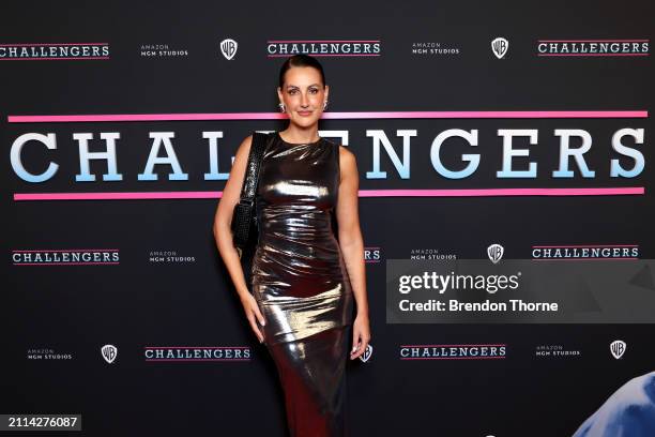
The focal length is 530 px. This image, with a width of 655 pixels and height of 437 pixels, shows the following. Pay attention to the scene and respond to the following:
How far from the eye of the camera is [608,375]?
2.85 meters

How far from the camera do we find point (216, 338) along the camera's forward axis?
2814 millimetres

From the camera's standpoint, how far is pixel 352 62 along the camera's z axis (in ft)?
8.73

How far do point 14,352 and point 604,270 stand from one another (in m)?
3.15

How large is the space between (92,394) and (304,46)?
84.5 inches

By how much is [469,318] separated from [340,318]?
1.00m

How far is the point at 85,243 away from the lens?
2762mm

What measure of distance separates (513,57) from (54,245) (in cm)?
255

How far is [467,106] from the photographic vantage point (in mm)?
2695

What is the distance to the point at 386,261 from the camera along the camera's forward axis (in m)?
2.78

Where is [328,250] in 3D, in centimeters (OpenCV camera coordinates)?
(0, 13, 212)

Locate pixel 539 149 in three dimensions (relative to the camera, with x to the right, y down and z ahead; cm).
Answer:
(109, -35, 272)

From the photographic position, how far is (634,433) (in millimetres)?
1251

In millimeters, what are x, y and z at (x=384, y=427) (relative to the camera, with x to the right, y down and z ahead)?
(309, 1128, 2861)

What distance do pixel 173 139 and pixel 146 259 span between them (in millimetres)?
641

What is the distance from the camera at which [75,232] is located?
108 inches

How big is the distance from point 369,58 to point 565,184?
1201mm

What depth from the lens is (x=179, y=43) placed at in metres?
2.66
